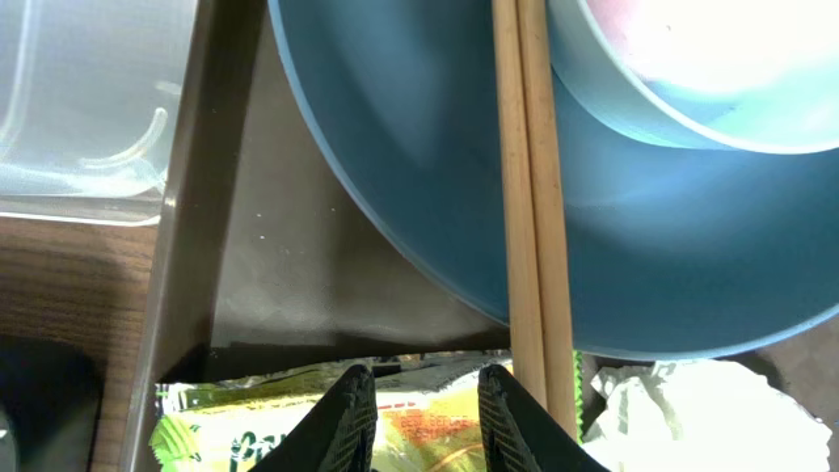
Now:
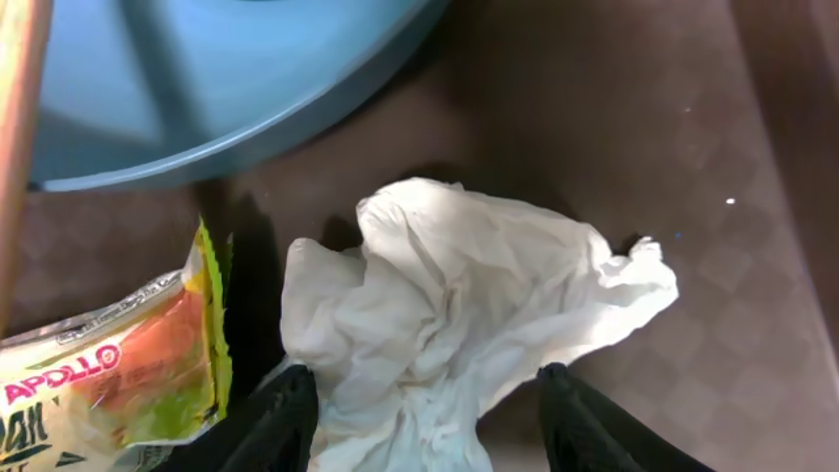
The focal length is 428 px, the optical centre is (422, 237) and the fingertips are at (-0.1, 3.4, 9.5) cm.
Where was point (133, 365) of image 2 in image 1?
[437, 411]
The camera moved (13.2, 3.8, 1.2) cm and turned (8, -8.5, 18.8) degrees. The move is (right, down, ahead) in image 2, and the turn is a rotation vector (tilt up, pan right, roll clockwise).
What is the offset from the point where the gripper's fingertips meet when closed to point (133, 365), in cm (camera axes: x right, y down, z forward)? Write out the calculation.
Same point in image 1: (437, 411)
Lens distortion: small
Without the rotation = (437, 411) rotated by (-8, 8.5, -18.8) degrees = (575, 463)
Shift in x = 575 - 133 = 442 px
Pixels from centre = 575 - 422 = 153 px
Depth = (focal length · move right - pixels from centre · move ahead) / shift = (428 · 13.2 - 153 · 1.2) / 442 = (5649.6 - 183.6) / 442 = 5466 / 442 = 12.4 cm
Right of the camera ≈ -8.5 cm
Down from the camera ≈ 3.8 cm
Offset = (right, down, depth) - fingertips = (-8.5, 3.8, 12.4) - (-0.1, 3.4, 9.5) = (-8.4, 0.4, 2.9) cm
Is that point where the fingertips would close? no
